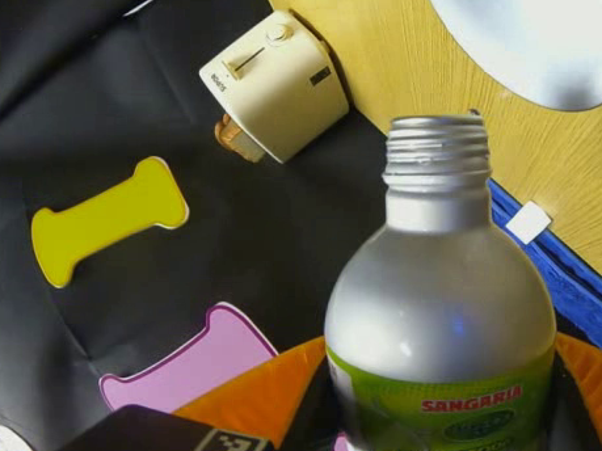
<question>Is the camera closer to the spot at <470, 352> than to the spot at <324, 370>?</question>
<answer>yes</answer>
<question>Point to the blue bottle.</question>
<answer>I don't see the blue bottle anywhere in the frame.</answer>
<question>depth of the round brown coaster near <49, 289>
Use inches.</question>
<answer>There isn't a round brown coaster in this view.</answer>
<question>camera to the spot at <256, 116> distance pls
Use inches.</question>
<answer>21.6 in</answer>
